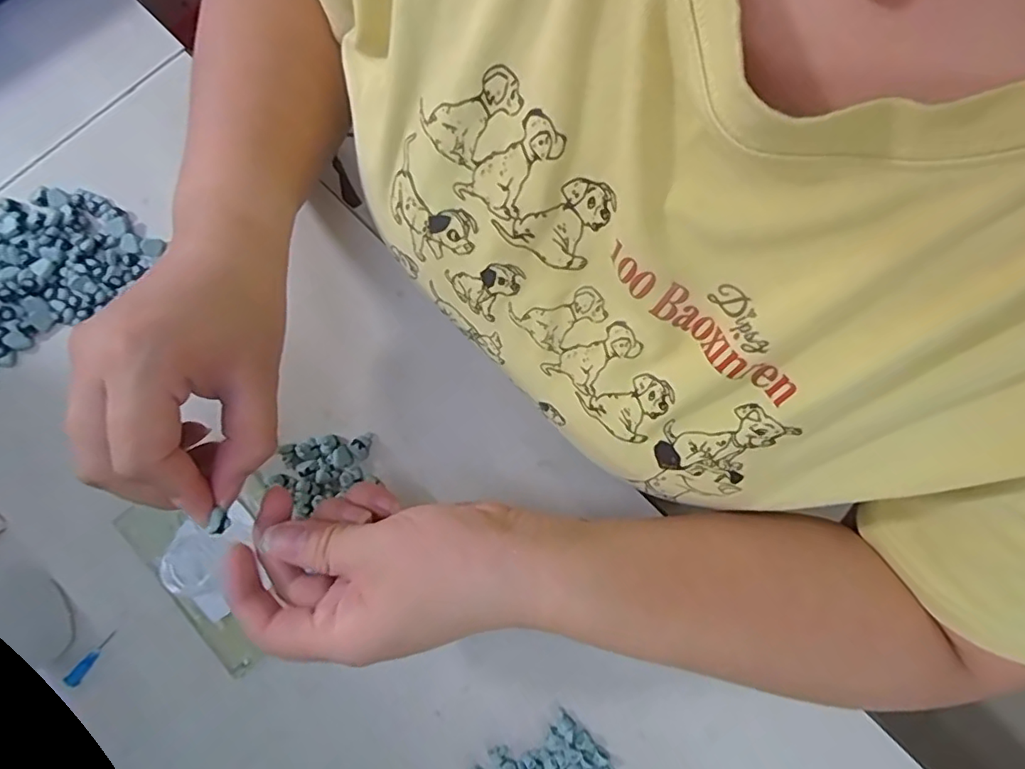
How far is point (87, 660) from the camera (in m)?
0.289
